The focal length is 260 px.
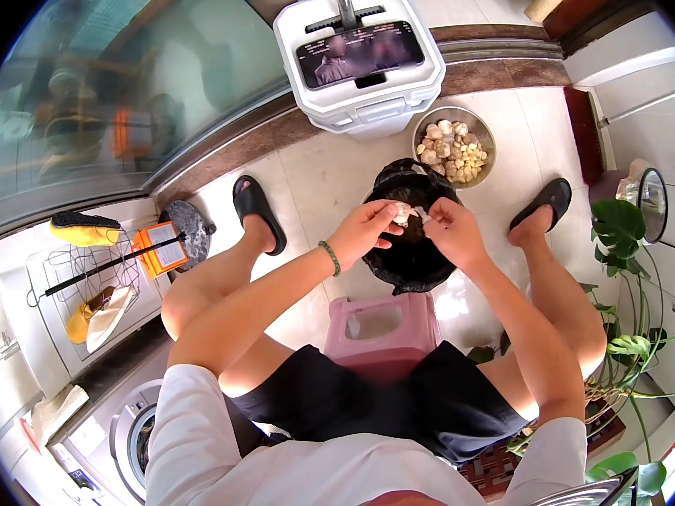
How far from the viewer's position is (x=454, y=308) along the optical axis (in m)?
1.090

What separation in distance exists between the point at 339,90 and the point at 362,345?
1.786 ft

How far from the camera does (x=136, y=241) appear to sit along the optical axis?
2.464 feet

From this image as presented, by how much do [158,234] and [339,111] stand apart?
0.791 meters

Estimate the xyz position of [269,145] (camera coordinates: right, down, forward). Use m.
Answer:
(-0.218, -0.342, 0.757)

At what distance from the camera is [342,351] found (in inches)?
23.54

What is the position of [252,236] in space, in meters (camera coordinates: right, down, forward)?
(-0.241, -0.047, 0.711)

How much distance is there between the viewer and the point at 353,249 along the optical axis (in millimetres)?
360

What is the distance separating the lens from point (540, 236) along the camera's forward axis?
1.801 ft

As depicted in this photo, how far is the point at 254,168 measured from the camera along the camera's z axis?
31.76 inches

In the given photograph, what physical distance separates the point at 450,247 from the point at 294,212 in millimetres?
566

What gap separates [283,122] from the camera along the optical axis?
2.350ft

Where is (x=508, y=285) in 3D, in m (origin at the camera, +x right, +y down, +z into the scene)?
(0.235, 0.043, 0.299)

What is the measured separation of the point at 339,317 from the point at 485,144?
668 mm

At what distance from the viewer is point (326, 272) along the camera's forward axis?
360 mm

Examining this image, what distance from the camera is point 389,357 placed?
521mm

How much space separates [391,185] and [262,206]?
1.328ft

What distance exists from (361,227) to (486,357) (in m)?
0.779
